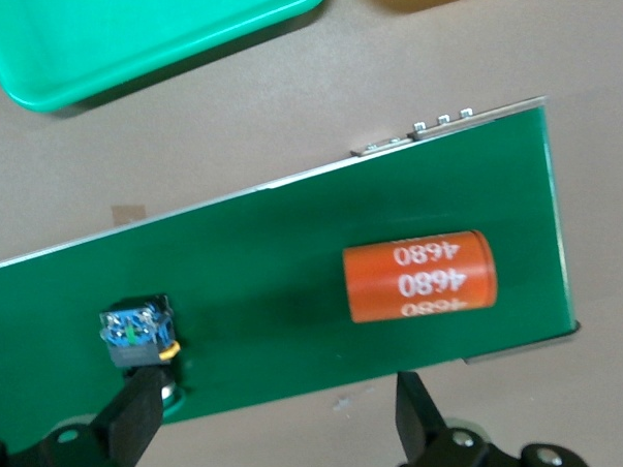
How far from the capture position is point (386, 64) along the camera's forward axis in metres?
0.292

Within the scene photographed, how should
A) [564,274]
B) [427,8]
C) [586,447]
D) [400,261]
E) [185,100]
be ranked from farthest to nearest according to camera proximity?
[586,447], [185,100], [427,8], [564,274], [400,261]

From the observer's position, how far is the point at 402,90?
29.6 cm

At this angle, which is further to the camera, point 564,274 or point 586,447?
point 586,447

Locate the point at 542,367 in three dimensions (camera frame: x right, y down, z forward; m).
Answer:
(0.202, 0.117, 0.347)

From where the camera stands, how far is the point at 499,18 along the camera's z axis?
0.922 ft

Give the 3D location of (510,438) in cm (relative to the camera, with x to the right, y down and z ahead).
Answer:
(18.4, 19.0, 36.6)

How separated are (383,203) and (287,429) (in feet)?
0.820

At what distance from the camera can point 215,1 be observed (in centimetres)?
28.6

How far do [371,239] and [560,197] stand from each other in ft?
0.552

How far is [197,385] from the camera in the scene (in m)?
0.286

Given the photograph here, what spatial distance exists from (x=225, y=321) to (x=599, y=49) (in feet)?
1.069

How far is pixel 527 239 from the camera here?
254mm

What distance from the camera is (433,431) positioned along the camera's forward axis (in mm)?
113

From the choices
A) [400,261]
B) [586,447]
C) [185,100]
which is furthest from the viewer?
[586,447]

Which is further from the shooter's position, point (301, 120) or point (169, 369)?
point (301, 120)

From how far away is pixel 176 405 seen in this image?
0.941 ft

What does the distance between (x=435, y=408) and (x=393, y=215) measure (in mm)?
147

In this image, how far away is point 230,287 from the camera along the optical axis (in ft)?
0.880

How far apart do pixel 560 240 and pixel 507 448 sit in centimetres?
22.9

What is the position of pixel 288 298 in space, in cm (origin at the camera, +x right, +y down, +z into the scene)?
(-1.5, 4.3, 26.8)

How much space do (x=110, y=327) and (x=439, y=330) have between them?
0.217 meters

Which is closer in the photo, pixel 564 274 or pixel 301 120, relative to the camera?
pixel 564 274
